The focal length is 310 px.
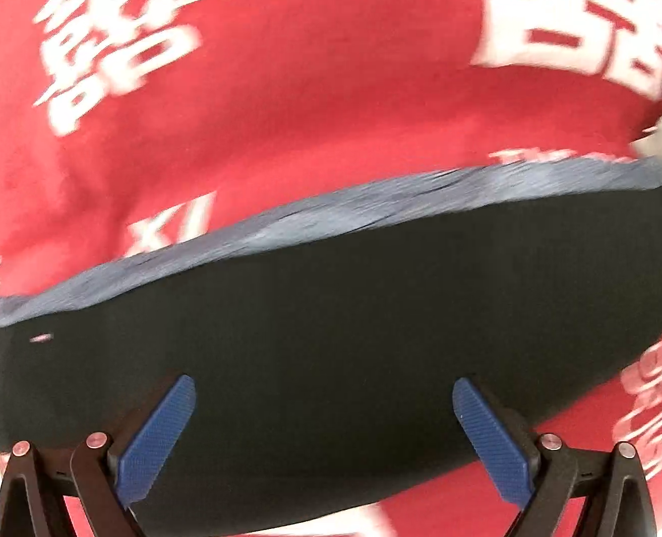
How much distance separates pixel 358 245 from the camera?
19.8 centimetres

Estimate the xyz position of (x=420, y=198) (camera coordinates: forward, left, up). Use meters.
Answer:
(0.207, -0.063, 0.049)

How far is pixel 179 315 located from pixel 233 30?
7.98 inches

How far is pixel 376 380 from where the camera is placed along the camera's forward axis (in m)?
0.161

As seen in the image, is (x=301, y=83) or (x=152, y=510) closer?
(x=152, y=510)

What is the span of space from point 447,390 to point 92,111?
1.051 ft

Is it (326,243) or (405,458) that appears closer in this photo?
(405,458)

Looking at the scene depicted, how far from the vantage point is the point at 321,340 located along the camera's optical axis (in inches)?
6.90

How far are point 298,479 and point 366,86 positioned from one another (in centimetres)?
27.0

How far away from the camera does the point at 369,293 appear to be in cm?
18.3

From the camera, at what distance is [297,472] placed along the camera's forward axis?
14.4cm

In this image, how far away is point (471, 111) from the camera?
0.766 ft

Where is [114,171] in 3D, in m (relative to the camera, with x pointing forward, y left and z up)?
(0.226, 0.199, 0.093)

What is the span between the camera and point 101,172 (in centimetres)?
22.1

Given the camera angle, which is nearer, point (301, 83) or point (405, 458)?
point (405, 458)

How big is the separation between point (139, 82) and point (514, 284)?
0.294 meters

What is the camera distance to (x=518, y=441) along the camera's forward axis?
0.205 ft
